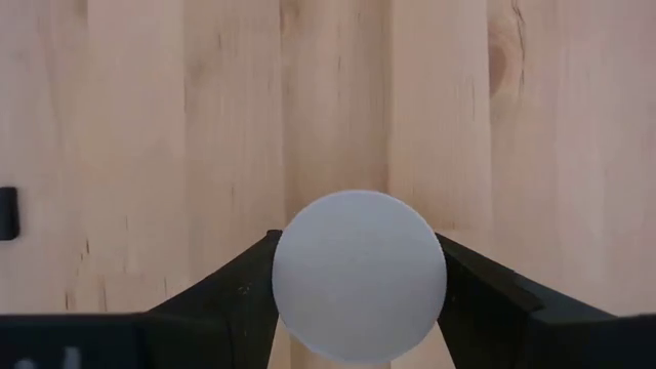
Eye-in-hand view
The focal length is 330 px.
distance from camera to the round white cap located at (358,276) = 8.4 cm
